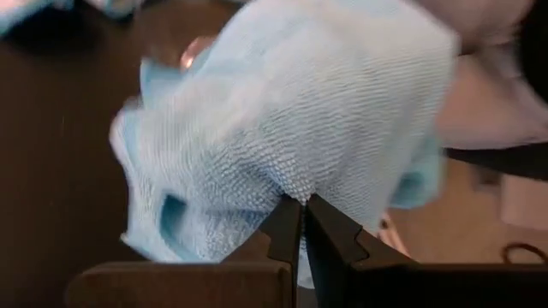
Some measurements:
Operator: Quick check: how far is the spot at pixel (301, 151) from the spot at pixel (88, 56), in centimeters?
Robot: around 22.2 cm
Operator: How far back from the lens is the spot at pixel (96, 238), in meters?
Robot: around 0.238 m
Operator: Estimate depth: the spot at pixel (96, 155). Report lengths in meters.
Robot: around 0.233 m
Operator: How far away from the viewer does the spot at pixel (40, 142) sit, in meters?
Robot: around 0.223 m
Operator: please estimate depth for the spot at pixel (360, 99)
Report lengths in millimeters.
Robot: around 105 mm
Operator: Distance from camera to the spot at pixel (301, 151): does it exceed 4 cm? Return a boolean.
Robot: true
